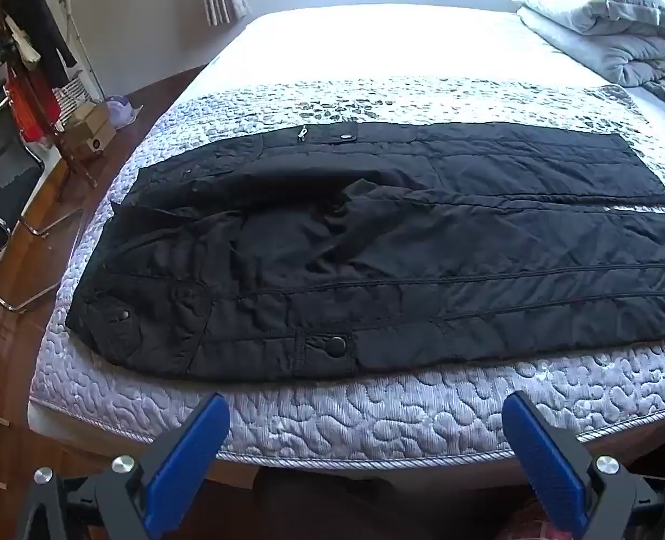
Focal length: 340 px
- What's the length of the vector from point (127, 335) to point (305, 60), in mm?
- 894 mm
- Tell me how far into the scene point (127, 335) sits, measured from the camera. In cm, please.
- 33.1 cm
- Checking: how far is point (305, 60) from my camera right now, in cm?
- 86.5 cm
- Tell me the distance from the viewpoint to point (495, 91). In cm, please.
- 65.0 cm
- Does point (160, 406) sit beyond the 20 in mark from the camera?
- No
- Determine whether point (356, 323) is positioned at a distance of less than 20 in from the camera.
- Yes
